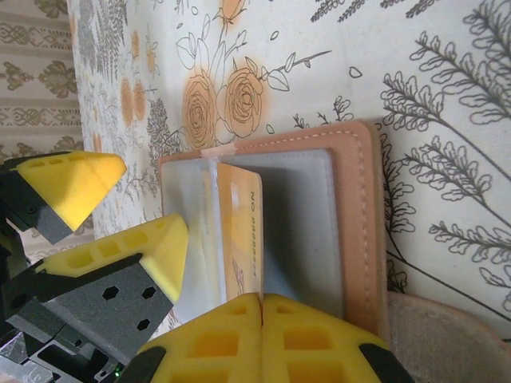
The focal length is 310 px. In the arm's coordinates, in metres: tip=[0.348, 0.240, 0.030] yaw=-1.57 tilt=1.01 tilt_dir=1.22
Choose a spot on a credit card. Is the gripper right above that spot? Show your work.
Credit card: at (239, 231)
Spot straight below the gripper: (290, 299)
Gap right in the image ≈ -0.018 m
Gap up in the image ≈ 0.020 m
Image right, in the arm's axes = (cos(yaw), sin(yaw)) = (cos(-1.57), sin(-1.57)) = (0.001, -1.000)
Image up, in the arm's axes = (-sin(yaw), cos(yaw)) = (1.000, 0.001)
Move = gap right × image right + gap up × image up = -0.018 × (0.001, -1.000) + 0.020 × (1.000, 0.001) = (0.020, 0.018) m
Target = tip + move = (0.348, 0.240) + (0.020, 0.018) = (0.368, 0.258) m
Distance to move = √(0.020² + 0.018²) = 0.027 m
Lined up (within 0.02 m)? 0.027 ≥ 0.02, so no
